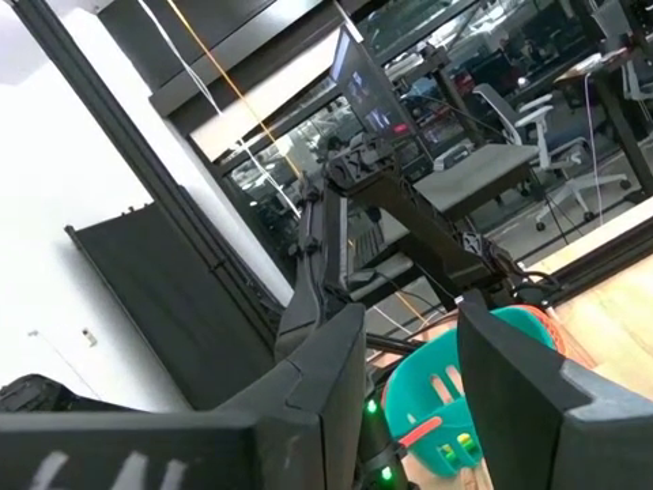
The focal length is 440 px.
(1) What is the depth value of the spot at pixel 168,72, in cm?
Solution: 372.1cm.
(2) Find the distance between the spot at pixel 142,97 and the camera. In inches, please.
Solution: 148.4in.
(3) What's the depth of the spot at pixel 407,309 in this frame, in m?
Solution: 2.993m.
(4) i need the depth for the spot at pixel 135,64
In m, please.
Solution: 3.745m.
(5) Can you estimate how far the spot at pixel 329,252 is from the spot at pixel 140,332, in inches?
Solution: 116.9in.
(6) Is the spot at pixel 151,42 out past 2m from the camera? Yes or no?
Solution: Yes.
